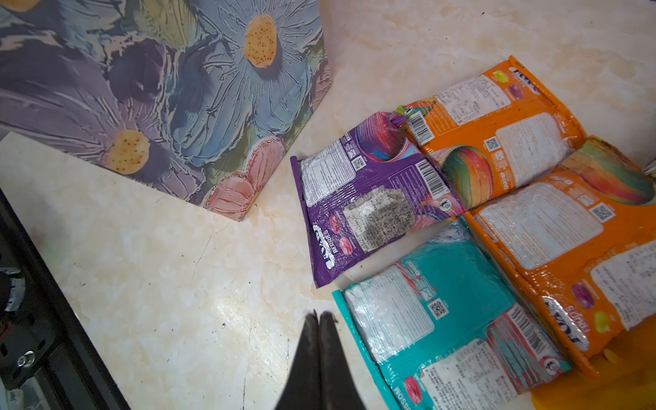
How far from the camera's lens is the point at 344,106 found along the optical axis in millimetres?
297

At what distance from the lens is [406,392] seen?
0.179 meters

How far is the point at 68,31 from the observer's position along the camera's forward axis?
0.096m

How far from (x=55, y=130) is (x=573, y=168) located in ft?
1.185

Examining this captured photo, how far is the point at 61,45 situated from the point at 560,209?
1.091ft

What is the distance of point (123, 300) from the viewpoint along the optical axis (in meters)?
0.270

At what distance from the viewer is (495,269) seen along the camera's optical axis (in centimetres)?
20.0

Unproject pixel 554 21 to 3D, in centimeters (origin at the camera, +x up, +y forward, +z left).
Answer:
(20.1, 28.5, -29.4)

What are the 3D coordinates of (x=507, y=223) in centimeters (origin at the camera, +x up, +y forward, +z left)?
(-2.5, 20.4, -16.9)

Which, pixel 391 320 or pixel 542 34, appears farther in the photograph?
pixel 542 34

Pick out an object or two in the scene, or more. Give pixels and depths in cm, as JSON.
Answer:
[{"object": "snacks", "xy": [390, 312], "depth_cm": 19.9}, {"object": "table", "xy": [213, 319], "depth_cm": 24.8}, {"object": "paper bag", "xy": [160, 89], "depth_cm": 13.6}]

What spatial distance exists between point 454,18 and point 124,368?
1.851 ft

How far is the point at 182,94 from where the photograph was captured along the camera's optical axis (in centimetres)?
14.9

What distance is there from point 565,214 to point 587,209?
15 millimetres

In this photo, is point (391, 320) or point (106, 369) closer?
point (391, 320)

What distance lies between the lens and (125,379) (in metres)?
0.245

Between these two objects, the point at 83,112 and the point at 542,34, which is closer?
the point at 83,112

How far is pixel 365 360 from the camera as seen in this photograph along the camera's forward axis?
0.640 feet
